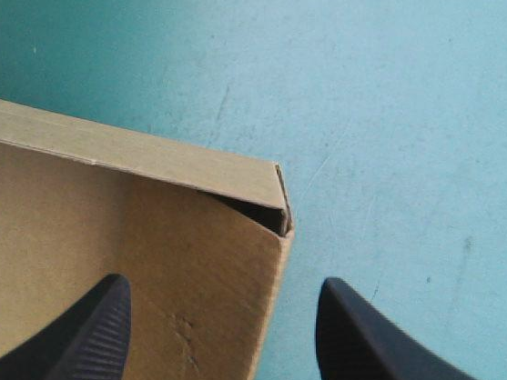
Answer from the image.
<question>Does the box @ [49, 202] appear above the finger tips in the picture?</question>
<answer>yes</answer>
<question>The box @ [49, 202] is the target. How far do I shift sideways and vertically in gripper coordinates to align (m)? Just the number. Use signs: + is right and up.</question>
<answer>(-0.108, -0.034)</answer>
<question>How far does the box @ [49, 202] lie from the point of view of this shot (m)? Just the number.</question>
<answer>0.281</answer>
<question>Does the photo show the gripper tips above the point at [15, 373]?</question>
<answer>yes</answer>
